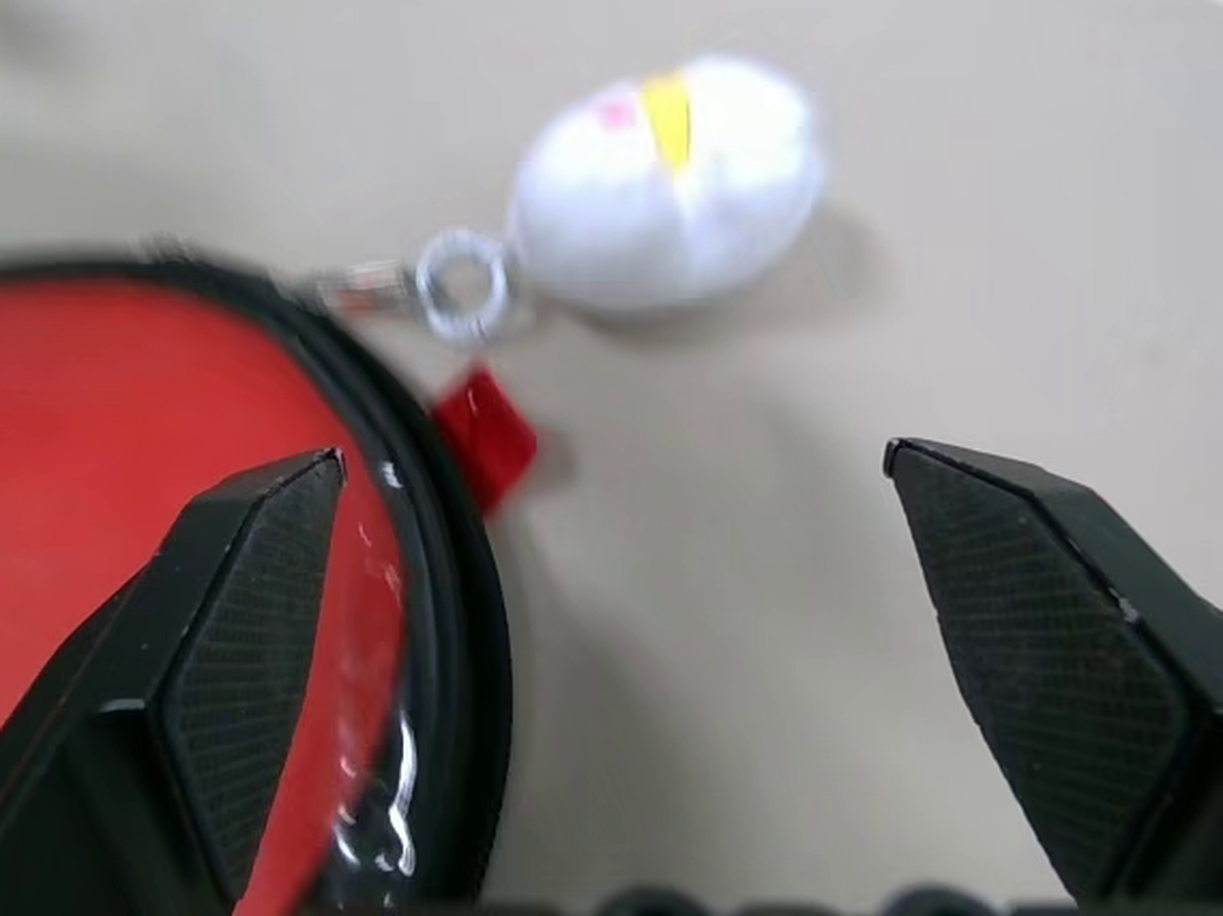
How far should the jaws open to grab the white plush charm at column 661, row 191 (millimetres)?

To grasp the white plush charm at column 661, row 191, the gripper must open about 64mm.

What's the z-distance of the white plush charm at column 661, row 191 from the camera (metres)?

The distance from the camera to the white plush charm at column 661, row 191 is 0.161m.

